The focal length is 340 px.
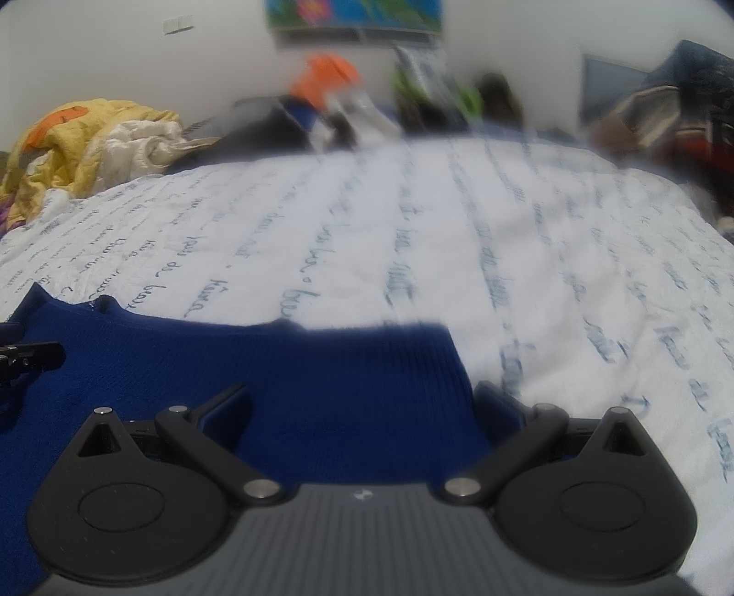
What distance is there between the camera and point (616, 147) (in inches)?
39.86

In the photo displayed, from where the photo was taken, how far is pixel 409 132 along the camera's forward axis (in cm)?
68.2

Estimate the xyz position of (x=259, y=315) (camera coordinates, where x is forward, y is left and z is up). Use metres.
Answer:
(0.220, 0.070, -0.002)

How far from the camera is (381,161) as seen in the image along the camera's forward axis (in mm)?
489

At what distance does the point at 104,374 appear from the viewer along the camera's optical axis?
0.15 metres

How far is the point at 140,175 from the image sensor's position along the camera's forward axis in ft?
1.88

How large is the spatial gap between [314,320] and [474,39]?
277.4 cm

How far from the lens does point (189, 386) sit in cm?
14.5

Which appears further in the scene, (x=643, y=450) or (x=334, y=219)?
(x=334, y=219)

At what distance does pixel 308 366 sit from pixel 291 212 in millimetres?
240

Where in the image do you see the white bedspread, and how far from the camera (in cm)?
[459, 229], 29.0 cm

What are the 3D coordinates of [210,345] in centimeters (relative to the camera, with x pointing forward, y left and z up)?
(18.1, 8.8, -1.9)

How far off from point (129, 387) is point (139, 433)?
0.09 m

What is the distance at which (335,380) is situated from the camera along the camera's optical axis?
14.7 cm

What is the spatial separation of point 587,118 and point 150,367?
224.2cm

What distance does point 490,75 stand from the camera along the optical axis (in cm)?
200.8

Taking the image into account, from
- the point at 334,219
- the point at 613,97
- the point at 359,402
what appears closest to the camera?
the point at 359,402

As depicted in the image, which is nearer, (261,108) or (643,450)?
(643,450)
